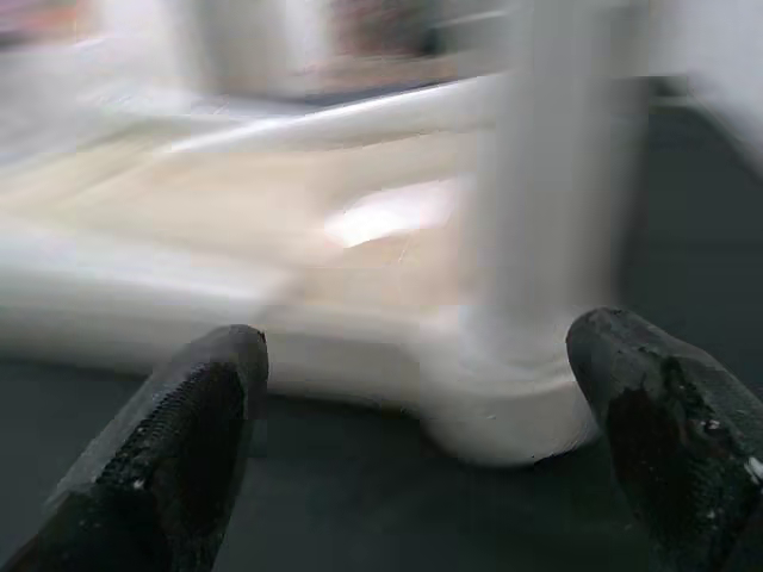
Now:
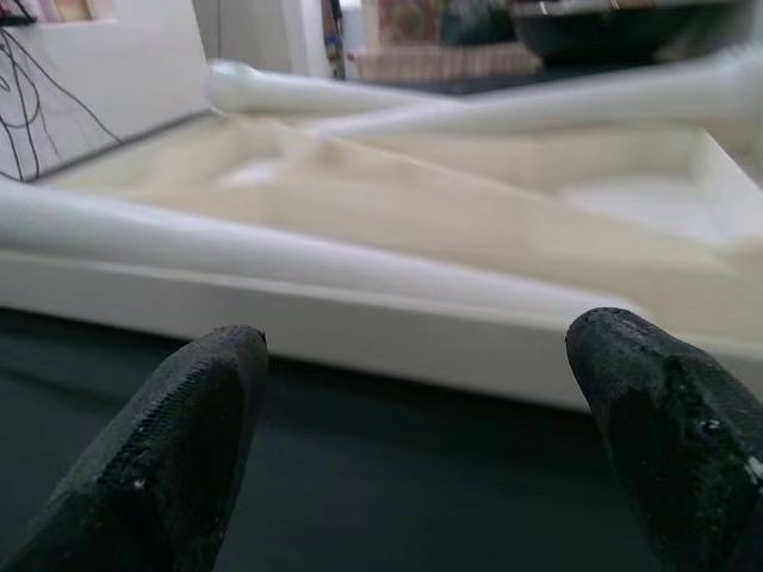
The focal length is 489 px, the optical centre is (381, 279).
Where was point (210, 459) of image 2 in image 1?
on the gripper
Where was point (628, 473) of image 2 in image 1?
on the gripper
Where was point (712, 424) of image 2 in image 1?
on the gripper
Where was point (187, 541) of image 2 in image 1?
on the gripper
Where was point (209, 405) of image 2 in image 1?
on the gripper
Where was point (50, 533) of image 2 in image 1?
on the gripper
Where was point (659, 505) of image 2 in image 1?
on the gripper
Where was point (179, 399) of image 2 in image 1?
on the gripper
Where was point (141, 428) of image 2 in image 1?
on the gripper
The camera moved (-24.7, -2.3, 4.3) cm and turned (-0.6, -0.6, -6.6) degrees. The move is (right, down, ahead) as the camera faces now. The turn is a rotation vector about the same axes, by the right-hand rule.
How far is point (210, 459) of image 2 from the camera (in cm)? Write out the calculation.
In image 1: it moves with the camera, so can't triangulate
Depth ≈ 7.2 cm
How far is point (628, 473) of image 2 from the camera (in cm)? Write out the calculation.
In image 1: it moves with the camera, so can't triangulate
Depth ≈ 7.7 cm
